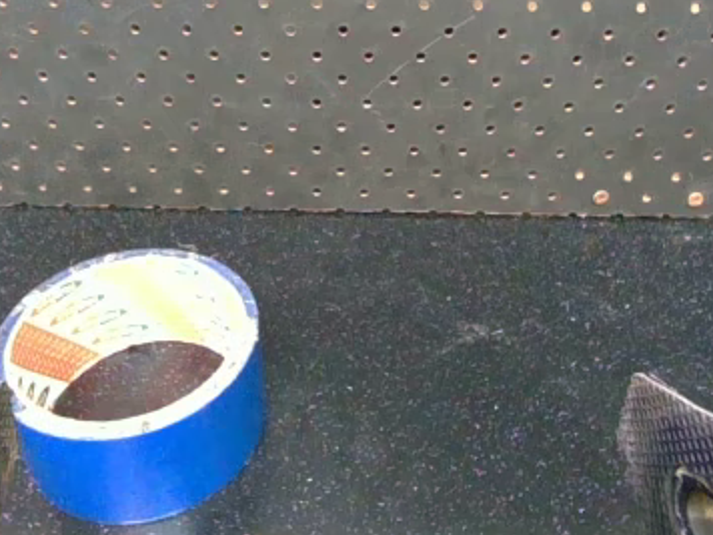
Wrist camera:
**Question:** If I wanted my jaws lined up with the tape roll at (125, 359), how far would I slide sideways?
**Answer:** 8.7 cm left

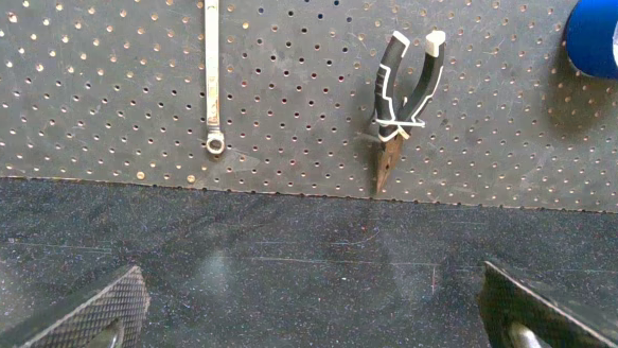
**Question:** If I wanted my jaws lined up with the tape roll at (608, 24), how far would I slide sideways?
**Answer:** 23.4 cm right

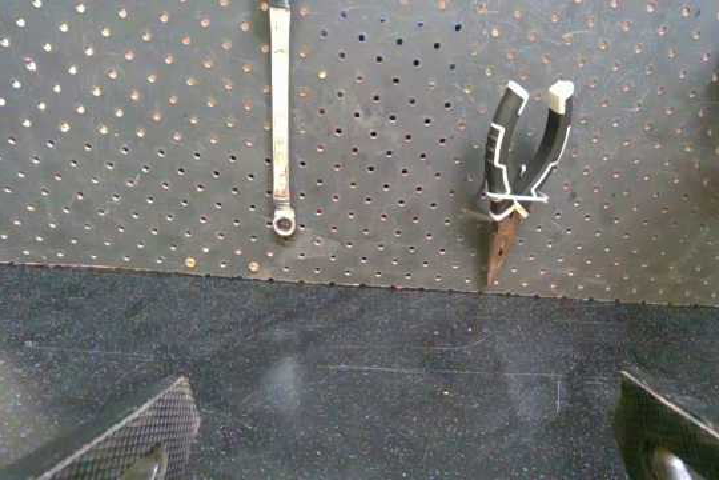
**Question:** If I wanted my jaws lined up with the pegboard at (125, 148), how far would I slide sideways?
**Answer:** 21.4 cm left

